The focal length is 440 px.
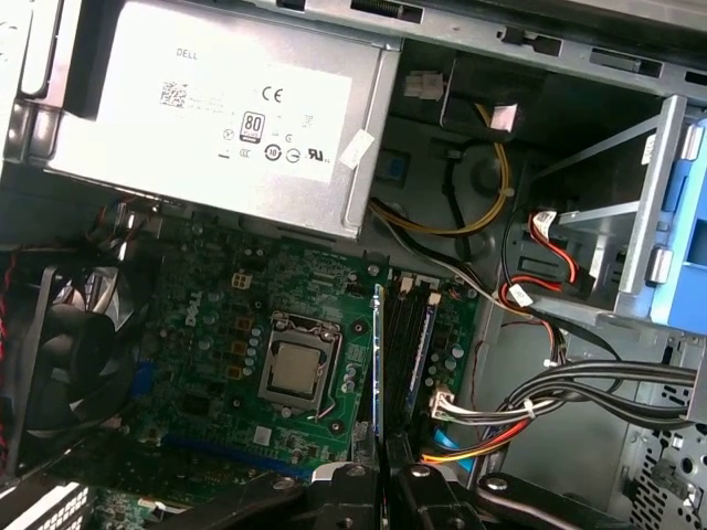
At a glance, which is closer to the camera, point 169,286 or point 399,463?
point 399,463

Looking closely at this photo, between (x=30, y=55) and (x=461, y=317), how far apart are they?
10.93 inches

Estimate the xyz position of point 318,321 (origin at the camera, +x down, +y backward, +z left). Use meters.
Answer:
(0.037, -0.316, 0.024)

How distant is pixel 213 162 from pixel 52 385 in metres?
0.13

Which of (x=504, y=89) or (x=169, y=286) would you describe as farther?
(x=169, y=286)

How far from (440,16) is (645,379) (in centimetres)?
20.6

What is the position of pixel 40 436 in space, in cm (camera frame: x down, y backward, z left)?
(7.6, -19.8, 14.2)

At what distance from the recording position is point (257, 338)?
0.32 metres

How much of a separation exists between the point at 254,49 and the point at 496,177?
21.0 cm

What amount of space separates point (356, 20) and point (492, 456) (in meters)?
0.25

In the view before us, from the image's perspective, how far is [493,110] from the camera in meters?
0.18

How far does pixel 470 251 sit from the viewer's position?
32.2 cm

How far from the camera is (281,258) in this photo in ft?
1.05

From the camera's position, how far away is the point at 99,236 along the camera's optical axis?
249mm

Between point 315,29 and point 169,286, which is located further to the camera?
point 169,286

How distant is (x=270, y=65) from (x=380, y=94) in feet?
0.15

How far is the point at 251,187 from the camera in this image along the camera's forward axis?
0.18m

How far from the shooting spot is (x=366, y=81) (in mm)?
173

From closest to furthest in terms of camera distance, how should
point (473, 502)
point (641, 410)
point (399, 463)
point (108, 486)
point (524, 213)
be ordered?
point (473, 502) < point (399, 463) < point (641, 410) < point (108, 486) < point (524, 213)

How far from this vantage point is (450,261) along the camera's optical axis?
314mm

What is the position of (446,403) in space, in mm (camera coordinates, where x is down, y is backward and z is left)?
(88, -290, -63)

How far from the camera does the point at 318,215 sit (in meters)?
0.17

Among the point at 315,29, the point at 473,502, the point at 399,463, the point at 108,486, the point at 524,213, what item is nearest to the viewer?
the point at 473,502
